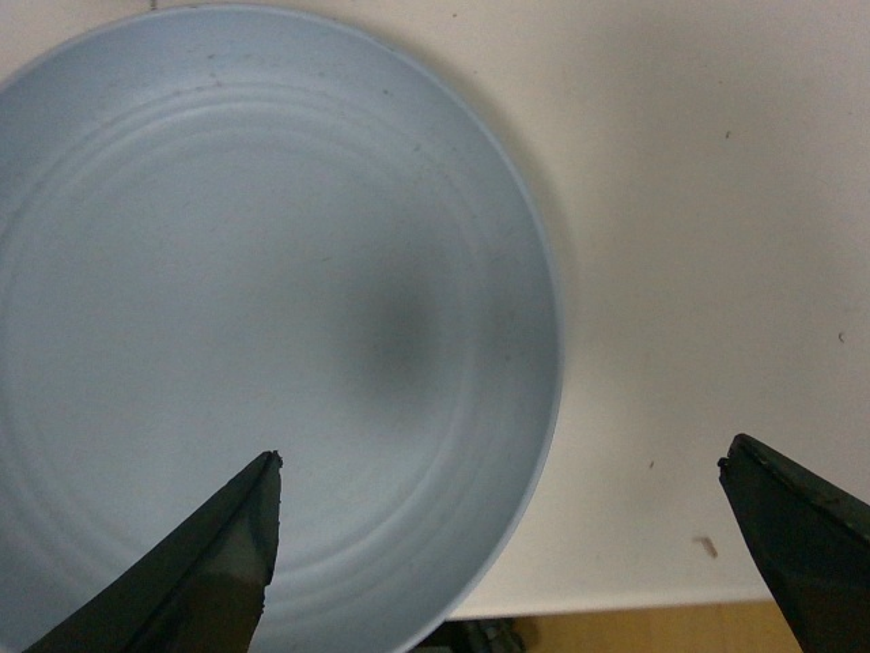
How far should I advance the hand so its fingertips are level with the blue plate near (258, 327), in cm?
9.5 centimetres
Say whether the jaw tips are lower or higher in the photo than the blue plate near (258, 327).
lower
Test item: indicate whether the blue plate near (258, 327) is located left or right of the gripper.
left
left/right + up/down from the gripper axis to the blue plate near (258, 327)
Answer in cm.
7.2 centimetres left and 2.7 centimetres down
